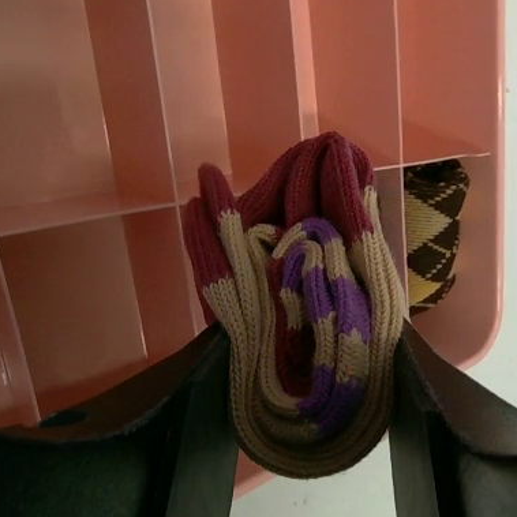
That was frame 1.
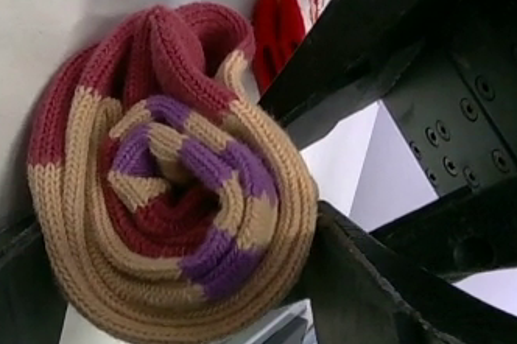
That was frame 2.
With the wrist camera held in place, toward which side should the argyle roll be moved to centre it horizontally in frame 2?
right
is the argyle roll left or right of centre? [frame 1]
right
